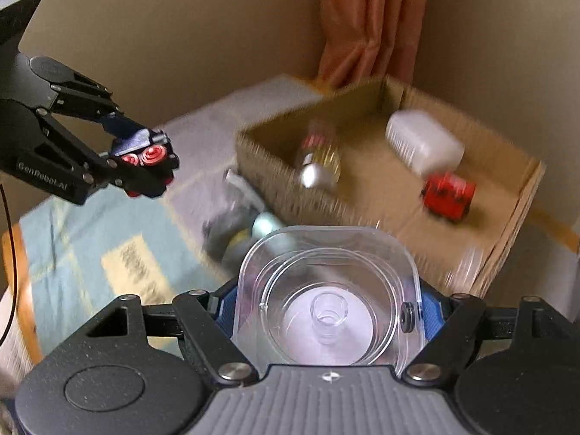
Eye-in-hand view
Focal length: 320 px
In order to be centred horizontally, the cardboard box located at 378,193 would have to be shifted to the left.
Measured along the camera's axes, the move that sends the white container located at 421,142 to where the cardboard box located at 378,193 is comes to 5.3 centimetres to the left, 5.9 centimetres down and 1.2 centimetres back.
